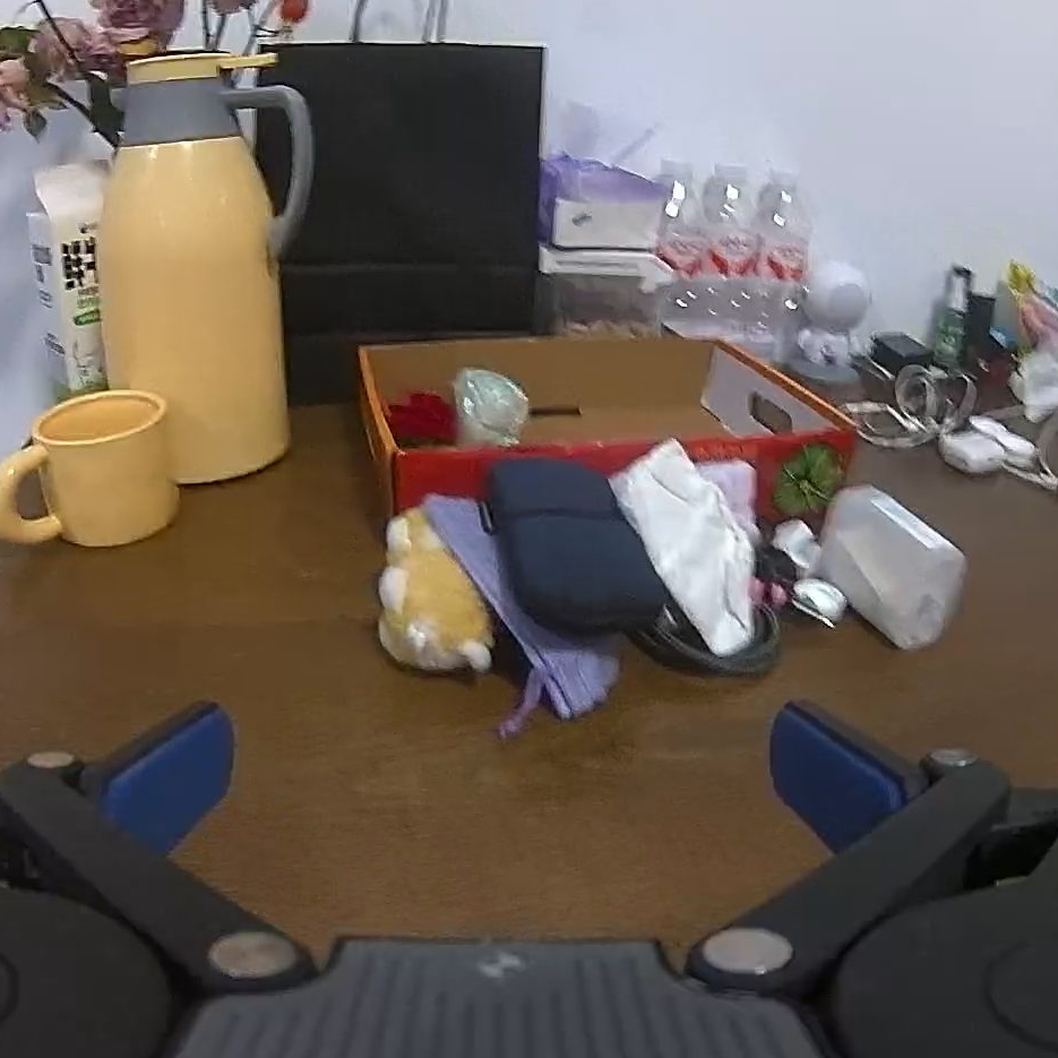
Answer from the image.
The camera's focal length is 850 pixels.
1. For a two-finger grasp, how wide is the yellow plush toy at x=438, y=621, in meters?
I'd say 0.047 meters.
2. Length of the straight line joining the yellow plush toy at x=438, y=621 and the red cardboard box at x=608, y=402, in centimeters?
The distance is about 40.4 centimeters.
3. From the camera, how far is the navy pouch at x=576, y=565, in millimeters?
It's about 395 millimeters away.
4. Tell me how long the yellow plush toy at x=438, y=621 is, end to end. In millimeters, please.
close to 72 millimeters
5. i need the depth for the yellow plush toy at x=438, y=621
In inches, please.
The yellow plush toy at x=438, y=621 sits about 15.6 inches away.
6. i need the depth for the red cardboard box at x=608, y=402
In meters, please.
It's about 0.753 meters away.
